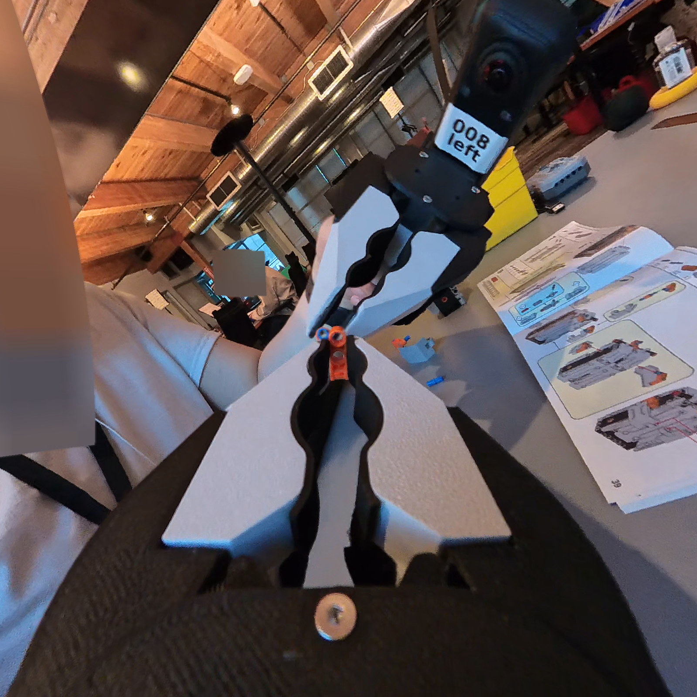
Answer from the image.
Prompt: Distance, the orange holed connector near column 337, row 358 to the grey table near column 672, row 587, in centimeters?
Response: approx. 14.7 cm

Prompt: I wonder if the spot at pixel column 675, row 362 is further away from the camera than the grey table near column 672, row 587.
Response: yep

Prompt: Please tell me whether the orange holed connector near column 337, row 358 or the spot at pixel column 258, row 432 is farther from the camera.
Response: the orange holed connector near column 337, row 358

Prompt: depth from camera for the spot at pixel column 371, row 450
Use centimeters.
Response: approx. 8.1 cm

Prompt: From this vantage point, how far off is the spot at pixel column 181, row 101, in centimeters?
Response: approx. 496.6 cm

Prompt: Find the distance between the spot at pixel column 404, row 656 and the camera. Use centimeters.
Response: approx. 4.4 cm

